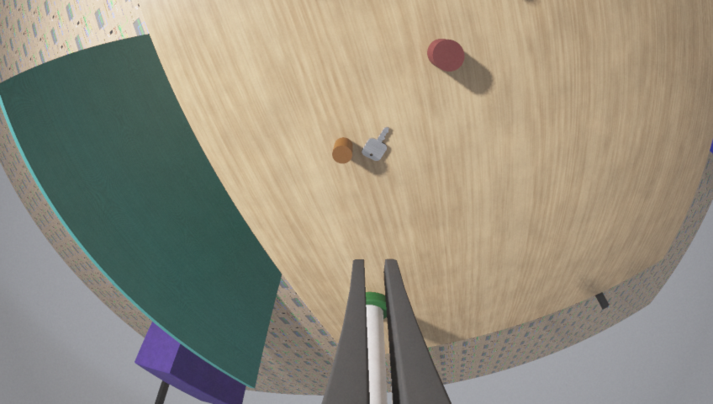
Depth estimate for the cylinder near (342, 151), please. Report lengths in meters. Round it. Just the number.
0.30
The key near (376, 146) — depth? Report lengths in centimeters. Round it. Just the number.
32
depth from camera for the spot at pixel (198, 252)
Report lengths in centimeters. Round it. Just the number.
65
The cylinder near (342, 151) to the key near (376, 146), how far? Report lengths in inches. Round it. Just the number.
2
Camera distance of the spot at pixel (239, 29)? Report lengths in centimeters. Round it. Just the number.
24
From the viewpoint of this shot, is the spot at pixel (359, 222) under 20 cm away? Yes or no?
No
